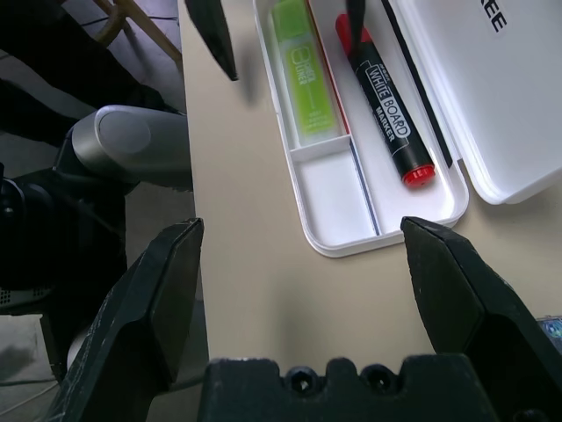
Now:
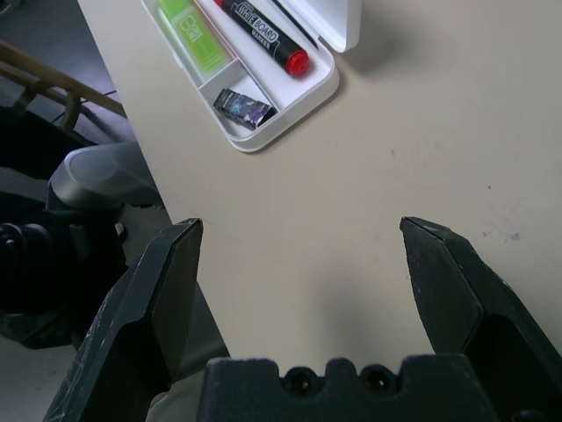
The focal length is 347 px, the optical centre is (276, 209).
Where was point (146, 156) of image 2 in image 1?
[198, 195]
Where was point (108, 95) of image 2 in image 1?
[155, 20]
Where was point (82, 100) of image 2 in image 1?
[127, 15]
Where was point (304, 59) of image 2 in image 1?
[430, 175]
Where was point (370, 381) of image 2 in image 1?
on the gripper
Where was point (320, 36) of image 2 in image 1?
[461, 159]
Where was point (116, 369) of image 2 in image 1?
on the gripper
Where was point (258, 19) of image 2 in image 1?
[391, 98]
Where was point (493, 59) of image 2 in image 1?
out of view
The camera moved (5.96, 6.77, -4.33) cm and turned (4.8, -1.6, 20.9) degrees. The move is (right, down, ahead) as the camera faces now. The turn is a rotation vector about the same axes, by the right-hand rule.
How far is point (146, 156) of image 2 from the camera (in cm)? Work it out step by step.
In image 1: (198, 195)
Lens distortion: small
With the camera's turn undone = (198, 195) rotated by (-4.8, 1.6, -20.9) degrees = (213, 250)
Disparity in y = 250 − 156 = 94 px
Pixels from centre = 250 − 209 = 41 px
Depth = (focal length × move down − pixels from centre × move ahead) ÷ disparity = (347 × 6.77 − 41 × (-4.33)) ÷ 94 = (2349.19 − (-177.53)) ÷ 94 = 2526.72 ÷ 94 = 26.9 cm
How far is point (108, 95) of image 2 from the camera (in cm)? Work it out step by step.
In image 1: (155, 20)
Lens distortion: small
With the camera's turn undone = (155, 20) rotated by (-4.8, 1.6, -20.9) degrees = (118, 108)
Disparity in y = 108 − 95 = 13 px
Pixels from centre = 108 − 209 = -101 px
Depth = (focal length × move down − pixels from centre × move ahead) ÷ disparity = (347 × 6.77 − (-101) × (-4.33)) ÷ 13 = (2349.19 − 437.33) ÷ 13 = 1911.86 ÷ 13 = 147.1 cm
